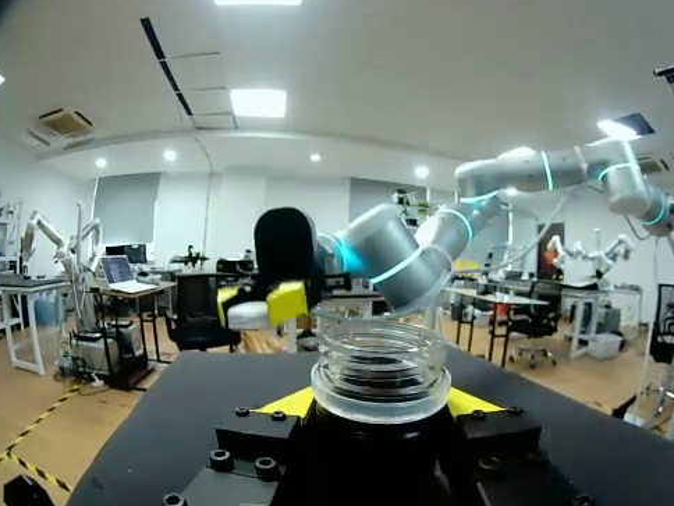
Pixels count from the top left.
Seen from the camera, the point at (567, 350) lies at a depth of 2784 mm.
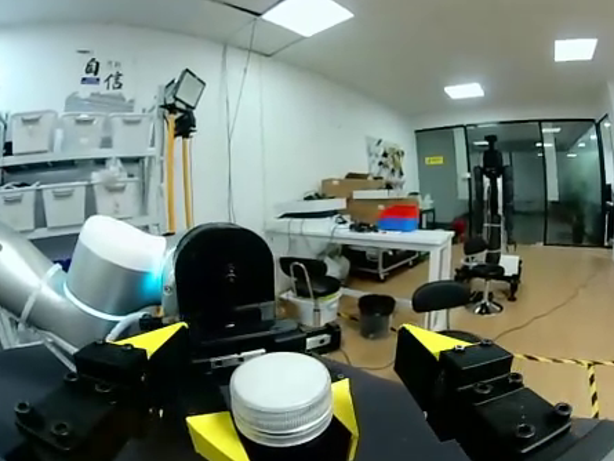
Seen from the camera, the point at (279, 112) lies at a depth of 2709 mm.
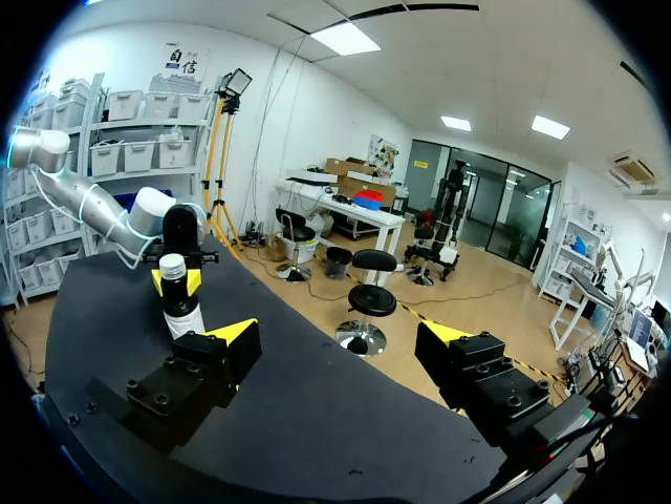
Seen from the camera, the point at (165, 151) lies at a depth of 1152 mm.
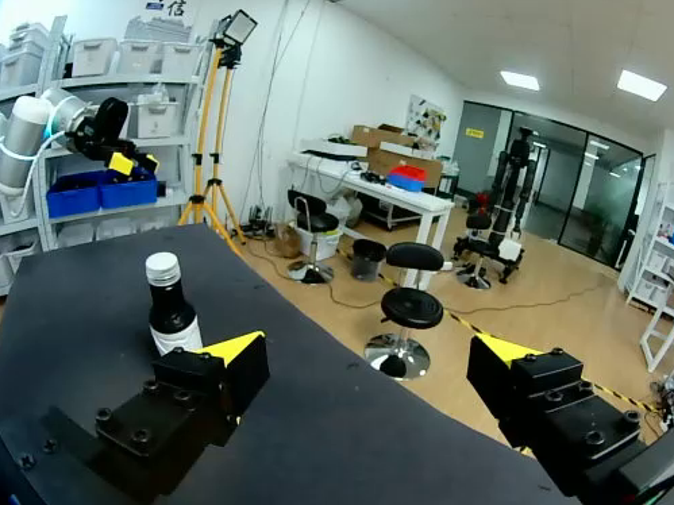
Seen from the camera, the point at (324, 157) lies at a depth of 2267 mm.
